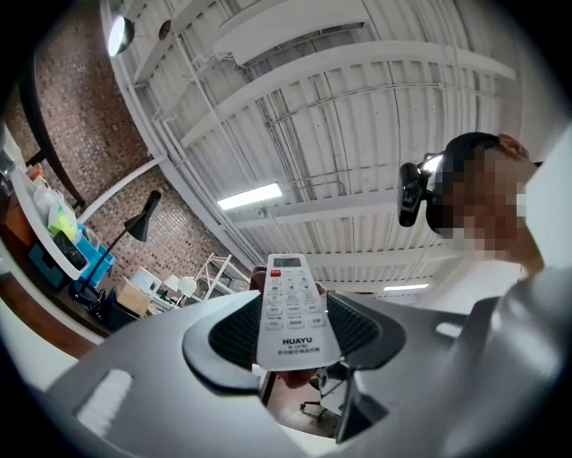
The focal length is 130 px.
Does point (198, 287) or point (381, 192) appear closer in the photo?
point (381, 192)

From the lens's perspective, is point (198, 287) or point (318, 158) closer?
point (318, 158)

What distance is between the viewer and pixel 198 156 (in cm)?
215.4

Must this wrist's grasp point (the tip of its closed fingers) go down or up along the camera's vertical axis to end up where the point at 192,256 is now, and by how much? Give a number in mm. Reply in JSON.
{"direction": "down", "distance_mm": 536}

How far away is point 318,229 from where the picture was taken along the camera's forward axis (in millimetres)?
2803

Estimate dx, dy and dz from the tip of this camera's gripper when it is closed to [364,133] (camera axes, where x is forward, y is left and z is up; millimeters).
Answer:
(1302, -939, 1238)

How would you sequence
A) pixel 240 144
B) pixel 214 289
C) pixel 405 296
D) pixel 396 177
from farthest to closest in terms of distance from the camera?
pixel 405 296 → pixel 214 289 → pixel 240 144 → pixel 396 177

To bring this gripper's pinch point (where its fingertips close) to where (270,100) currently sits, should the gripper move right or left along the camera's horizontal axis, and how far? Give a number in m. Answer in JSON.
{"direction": "left", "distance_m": 0.263}

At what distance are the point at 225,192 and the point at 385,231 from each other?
3.369 meters

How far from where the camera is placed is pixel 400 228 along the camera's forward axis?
2235mm

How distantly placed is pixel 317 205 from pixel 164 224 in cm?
267.2

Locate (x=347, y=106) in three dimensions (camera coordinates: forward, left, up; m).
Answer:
(1.249, -0.688, 1.439)

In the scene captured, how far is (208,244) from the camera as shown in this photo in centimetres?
267.7

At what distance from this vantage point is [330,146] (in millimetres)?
1652

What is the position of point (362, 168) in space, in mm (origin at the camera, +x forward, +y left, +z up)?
(1740, -1043, 833)

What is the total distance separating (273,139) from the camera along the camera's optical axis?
1729 mm

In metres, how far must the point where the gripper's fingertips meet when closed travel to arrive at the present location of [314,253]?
3.477

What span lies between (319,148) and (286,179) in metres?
0.713

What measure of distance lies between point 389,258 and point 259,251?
3.467 metres

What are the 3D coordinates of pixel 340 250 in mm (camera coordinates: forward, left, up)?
(3088, -1209, -565)

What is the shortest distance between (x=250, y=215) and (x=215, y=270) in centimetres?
147.1

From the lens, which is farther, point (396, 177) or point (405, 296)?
point (405, 296)

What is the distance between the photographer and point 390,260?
2662 millimetres

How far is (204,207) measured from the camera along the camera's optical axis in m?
2.611

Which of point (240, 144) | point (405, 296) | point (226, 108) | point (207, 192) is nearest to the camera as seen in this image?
point (226, 108)

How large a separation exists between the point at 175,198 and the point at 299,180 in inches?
90.34

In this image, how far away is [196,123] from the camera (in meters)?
1.693
